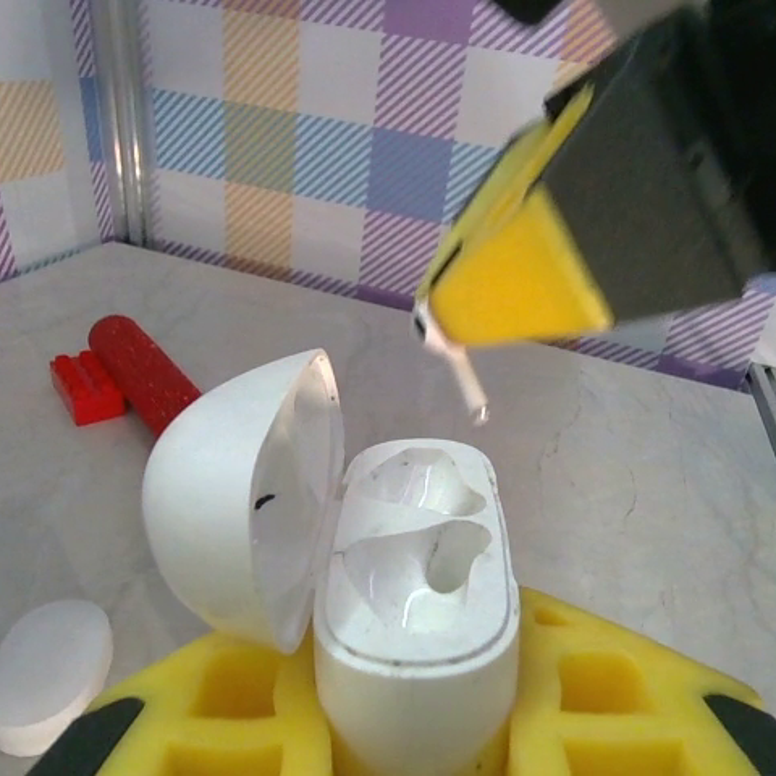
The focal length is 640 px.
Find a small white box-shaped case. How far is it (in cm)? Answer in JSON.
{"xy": [236, 550], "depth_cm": 5.4}
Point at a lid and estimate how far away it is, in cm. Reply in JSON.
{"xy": [243, 472], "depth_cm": 5.5}
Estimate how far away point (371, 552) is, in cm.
6.7
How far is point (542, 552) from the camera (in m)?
0.378
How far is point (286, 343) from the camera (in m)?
0.567
